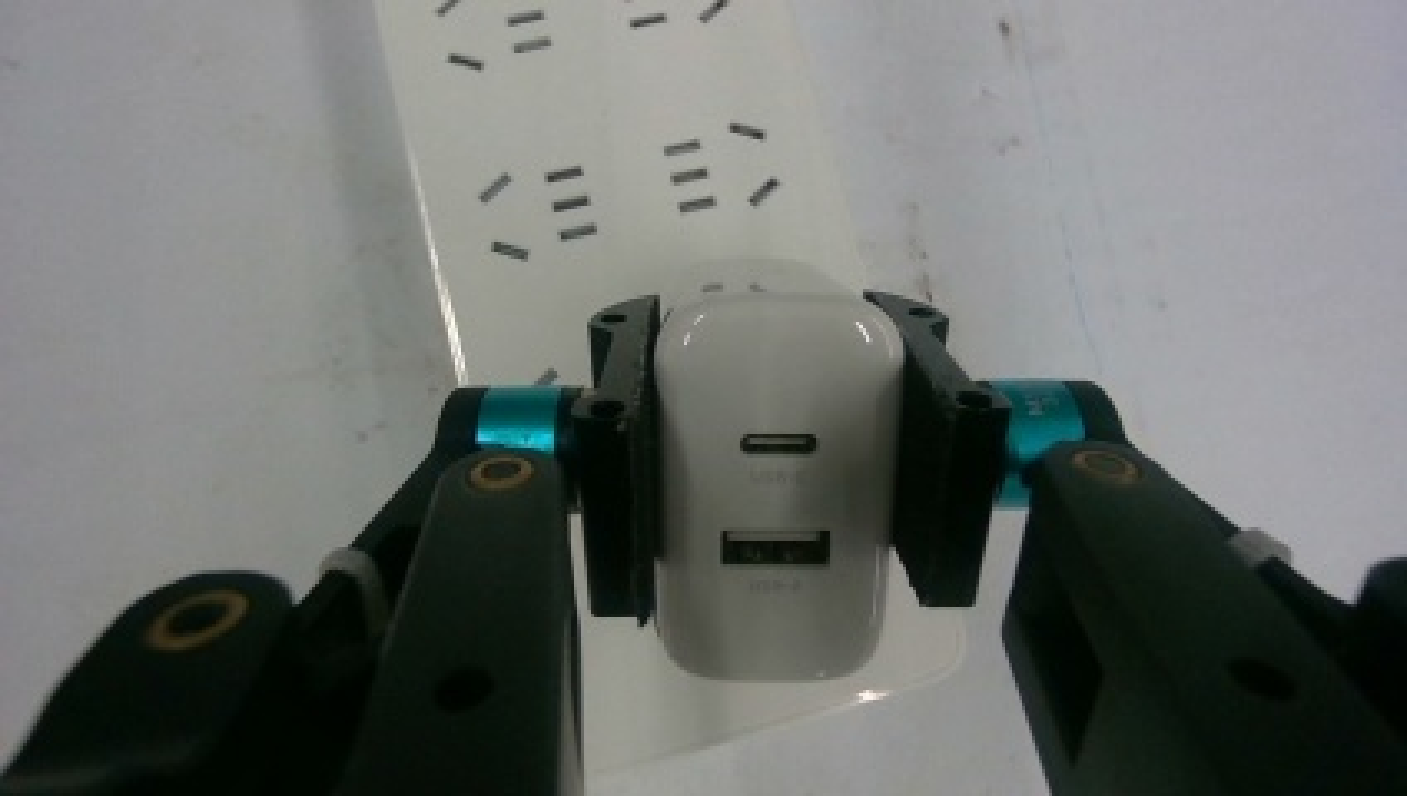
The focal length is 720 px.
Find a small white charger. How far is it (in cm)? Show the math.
Location: (764, 475)
Edges: (779, 293), (779, 681)
Apparent size = 681 - 293 = 388 px
Physical size: about 5.4 cm
Distance = focal length * physical size / apparent size = 720 * 5.4 / 388 = 10.0 cm
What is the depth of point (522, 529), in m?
0.07
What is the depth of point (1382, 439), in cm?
18.3
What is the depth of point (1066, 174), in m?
0.19
